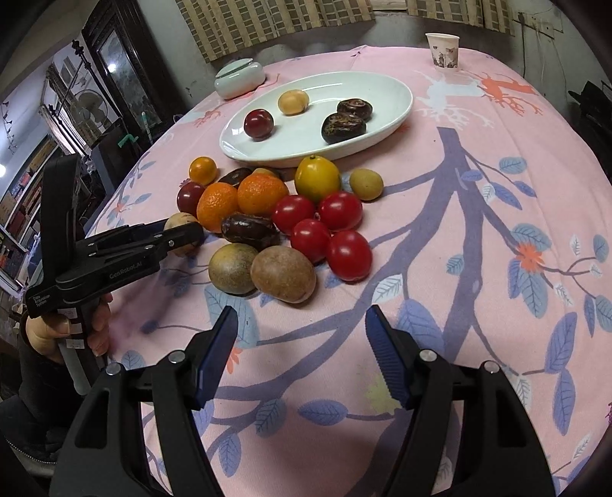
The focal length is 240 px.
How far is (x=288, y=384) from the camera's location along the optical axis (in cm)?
12.6

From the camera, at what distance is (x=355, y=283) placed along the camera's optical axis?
0.496 feet

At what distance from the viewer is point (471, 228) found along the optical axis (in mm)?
142

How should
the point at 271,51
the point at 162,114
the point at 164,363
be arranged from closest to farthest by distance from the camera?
the point at 164,363
the point at 271,51
the point at 162,114

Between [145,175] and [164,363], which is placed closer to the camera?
[164,363]

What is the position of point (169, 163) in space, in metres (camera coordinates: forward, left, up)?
(0.371, 0.252, 0.162)

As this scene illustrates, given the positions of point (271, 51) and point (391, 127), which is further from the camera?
point (271, 51)

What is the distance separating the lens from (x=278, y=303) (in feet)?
0.526

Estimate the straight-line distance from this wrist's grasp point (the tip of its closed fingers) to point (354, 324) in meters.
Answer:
0.033

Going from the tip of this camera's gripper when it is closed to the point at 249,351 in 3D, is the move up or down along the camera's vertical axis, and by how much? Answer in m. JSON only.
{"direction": "down", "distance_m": 0.032}

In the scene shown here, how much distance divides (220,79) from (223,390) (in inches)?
25.35

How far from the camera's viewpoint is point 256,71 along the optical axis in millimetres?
464

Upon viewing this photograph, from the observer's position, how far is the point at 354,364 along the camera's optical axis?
0.402 ft

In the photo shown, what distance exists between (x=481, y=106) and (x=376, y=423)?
382 mm

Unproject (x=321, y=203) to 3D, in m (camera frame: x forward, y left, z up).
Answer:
(0.170, -0.013, 0.034)

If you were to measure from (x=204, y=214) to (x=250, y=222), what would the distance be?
6.1 cm

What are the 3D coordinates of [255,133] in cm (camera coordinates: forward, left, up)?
(27.7, 6.2, 15.1)

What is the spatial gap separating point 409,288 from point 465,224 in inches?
2.76

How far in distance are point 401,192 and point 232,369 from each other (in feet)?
0.613

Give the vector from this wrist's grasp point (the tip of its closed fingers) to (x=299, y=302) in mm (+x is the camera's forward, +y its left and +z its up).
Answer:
(14, 3, 4)

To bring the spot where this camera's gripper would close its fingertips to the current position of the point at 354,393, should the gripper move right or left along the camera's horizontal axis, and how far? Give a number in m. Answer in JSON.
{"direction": "right", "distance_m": 0.028}

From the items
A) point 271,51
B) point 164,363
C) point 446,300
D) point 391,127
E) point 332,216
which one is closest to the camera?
point 164,363

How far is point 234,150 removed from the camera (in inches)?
10.45

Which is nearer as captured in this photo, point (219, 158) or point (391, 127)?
point (391, 127)

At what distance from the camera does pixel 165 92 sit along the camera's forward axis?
107.9cm

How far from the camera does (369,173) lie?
0.174 meters

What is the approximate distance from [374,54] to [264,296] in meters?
0.622
